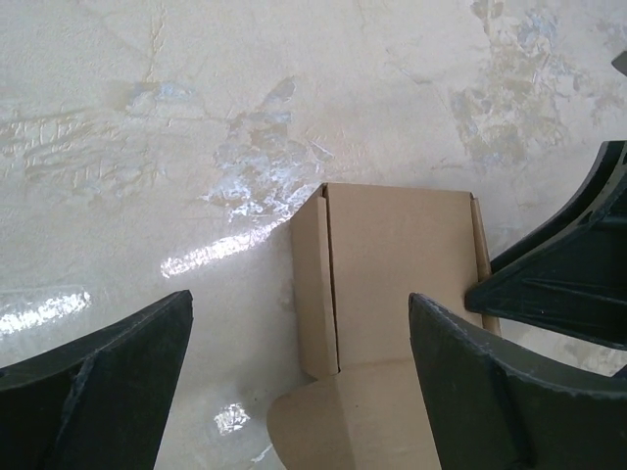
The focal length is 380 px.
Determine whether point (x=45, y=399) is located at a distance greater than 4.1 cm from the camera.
Yes
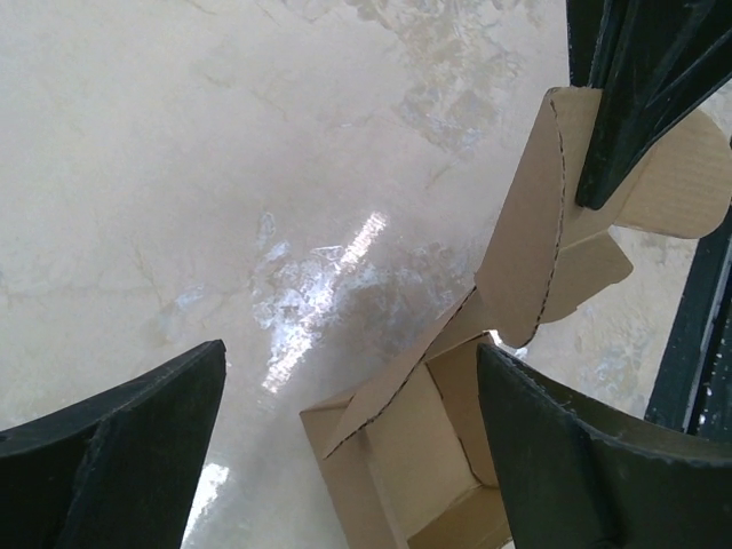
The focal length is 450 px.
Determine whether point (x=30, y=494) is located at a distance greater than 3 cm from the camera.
Yes
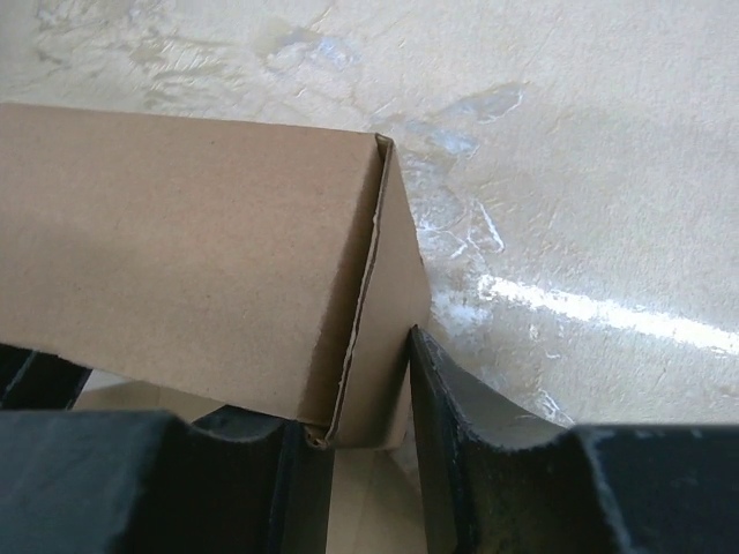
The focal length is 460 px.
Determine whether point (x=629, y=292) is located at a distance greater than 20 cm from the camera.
No
